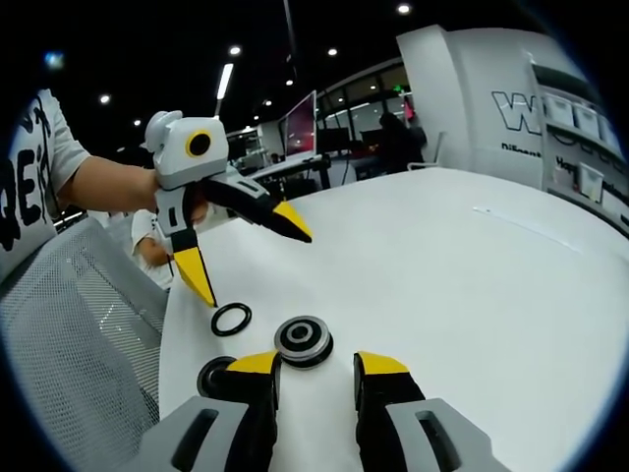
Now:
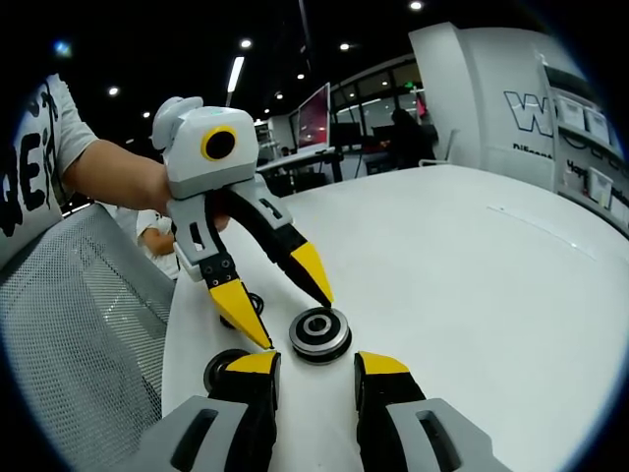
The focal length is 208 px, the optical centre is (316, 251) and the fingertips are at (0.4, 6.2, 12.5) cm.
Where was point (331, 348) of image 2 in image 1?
[314, 354]
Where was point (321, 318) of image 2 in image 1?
[304, 326]
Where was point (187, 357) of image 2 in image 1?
[182, 364]
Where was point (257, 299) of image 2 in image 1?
[245, 308]
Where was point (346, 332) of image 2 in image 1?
[327, 339]
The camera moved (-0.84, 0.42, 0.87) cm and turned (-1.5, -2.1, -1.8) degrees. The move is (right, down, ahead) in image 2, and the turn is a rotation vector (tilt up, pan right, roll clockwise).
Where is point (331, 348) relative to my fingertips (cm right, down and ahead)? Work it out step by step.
In image 1: (314, 354)
Lens distortion: too large to triangulate
Estimated depth ≈ 12.3 cm
Right of the camera ≈ 1.0 cm
Down from the camera ≈ 6.2 cm
From the fingertips = (right, down, depth) − fingertips = (1.0, 6.2, 12.3) − (0.4, 6.2, 12.5) = (0.6, 0.0, -0.2) cm
Between the fingers? yes
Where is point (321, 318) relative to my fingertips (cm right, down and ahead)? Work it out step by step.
In image 1: (304, 326)
Lens distortion: too large to triangulate
Estimated depth ≈ 14.2 cm
Right of the camera = (x − centre x) × depth / focal length = (321 − 316) × 14.2 / 208 = 0.3 cm
Down from the camera = (y − centre y) × depth / focal length = (318 − 251) × 14.2 / 208 = 4.6 cm
From the fingertips = (right, down, depth) − fingertips = (0.3, 4.6, 14.2) − (0.4, 6.2, 12.5) = (-0.1, -1.6, 1.7) cm
Between the fingers? no
